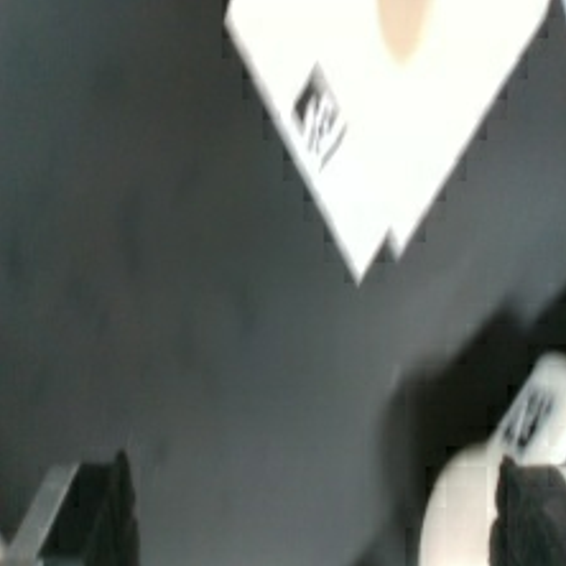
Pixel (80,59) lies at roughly 6.9 in from the camera.
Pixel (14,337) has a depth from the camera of 7.7 in.
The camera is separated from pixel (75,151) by 7.2 in.
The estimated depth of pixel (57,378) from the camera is 7.8 in.
